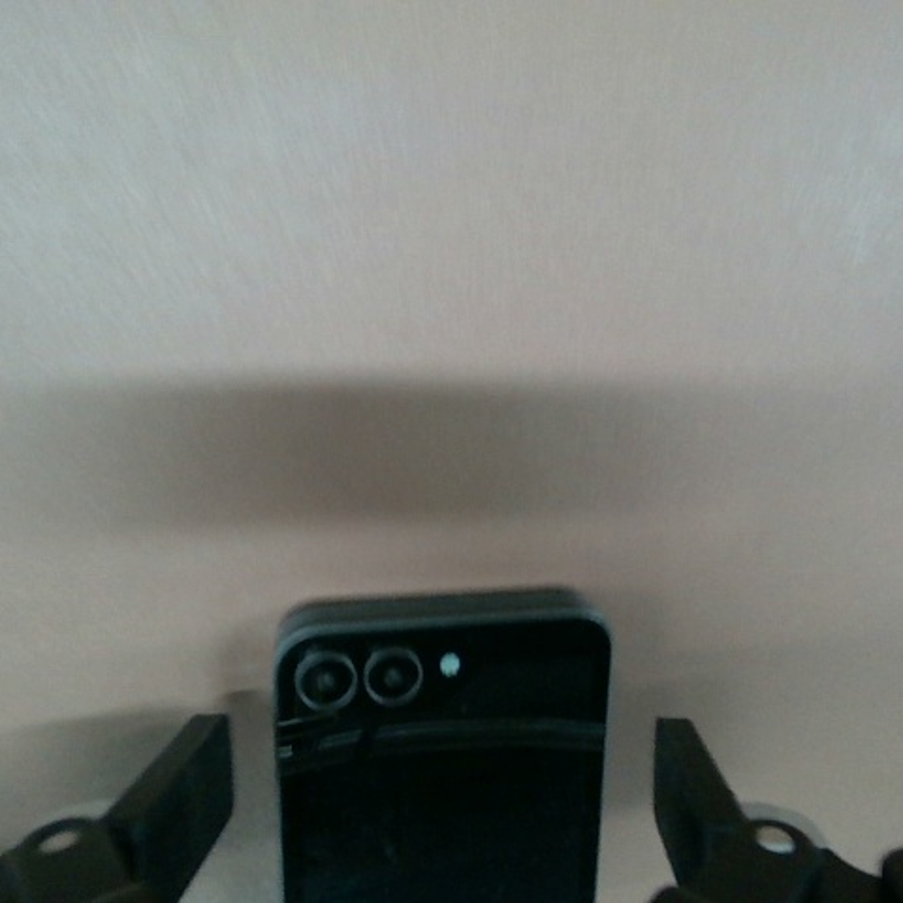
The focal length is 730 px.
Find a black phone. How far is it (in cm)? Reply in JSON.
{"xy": [439, 719], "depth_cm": 15.1}
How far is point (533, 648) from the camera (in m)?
0.15
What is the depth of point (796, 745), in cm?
19.8
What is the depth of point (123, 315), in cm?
13.8
